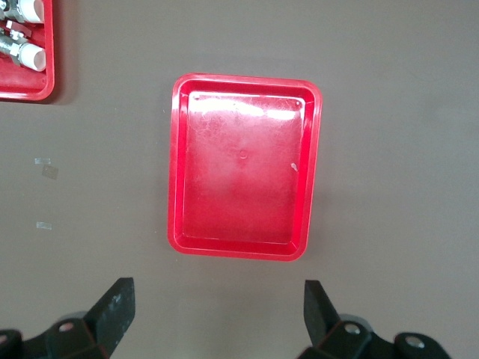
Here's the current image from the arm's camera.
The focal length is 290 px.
What's the sideways correction so the jaws line up with the plain red tray at (245,132), in cm? A rough figure will do. Positive means right. -> 2
Measured only along the gripper's pointing direction, how far away from the fingertips is the plain red tray at (245,132), in cm? A rough figure will do. -> 40
